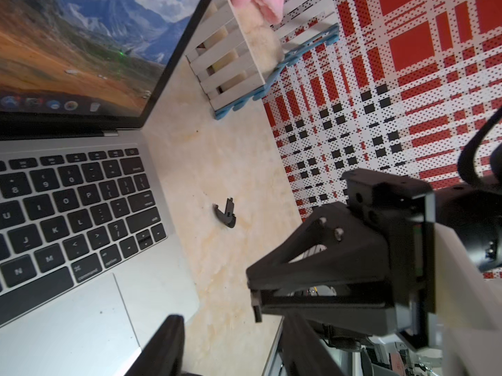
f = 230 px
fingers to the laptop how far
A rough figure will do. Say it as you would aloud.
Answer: sixteen centimetres
